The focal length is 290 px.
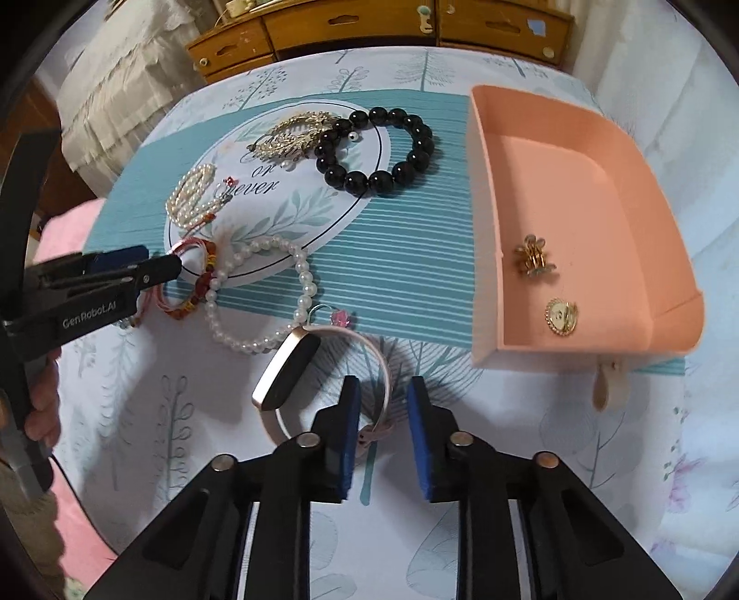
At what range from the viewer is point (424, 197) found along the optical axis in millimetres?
163

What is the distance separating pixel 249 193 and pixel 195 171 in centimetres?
9.6

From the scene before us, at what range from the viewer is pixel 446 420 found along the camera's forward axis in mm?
90

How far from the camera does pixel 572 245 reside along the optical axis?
0.467ft

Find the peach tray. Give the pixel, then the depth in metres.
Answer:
(577, 221), 0.146 metres

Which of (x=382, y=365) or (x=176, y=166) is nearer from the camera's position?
(x=382, y=365)

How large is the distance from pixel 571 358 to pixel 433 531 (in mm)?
104

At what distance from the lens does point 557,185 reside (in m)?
0.155

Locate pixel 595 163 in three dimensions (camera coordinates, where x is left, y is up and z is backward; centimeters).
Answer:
(-17.6, 12.7, -15.5)

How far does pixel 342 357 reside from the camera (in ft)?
0.460

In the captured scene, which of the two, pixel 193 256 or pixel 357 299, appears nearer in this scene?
pixel 357 299

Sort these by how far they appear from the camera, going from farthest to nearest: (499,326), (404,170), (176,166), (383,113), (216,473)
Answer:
(176,166) → (383,113) → (404,170) → (499,326) → (216,473)

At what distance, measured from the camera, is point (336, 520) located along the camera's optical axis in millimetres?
116

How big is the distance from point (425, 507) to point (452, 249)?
5.39 inches

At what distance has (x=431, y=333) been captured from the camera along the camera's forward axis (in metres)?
0.139

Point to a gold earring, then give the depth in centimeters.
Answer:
(533,256), 12.9 centimeters

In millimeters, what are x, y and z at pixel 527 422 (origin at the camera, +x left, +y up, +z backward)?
(-73, -52, -120)

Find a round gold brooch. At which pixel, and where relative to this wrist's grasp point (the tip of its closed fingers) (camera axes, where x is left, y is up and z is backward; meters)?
[560, 316], offset (-0.094, 0.037, 0.001)

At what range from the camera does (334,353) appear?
0.464ft

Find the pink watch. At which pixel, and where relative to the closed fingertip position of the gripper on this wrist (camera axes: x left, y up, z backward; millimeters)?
(323, 383), offset (30, 4, -8)

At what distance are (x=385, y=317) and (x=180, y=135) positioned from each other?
37.6 cm
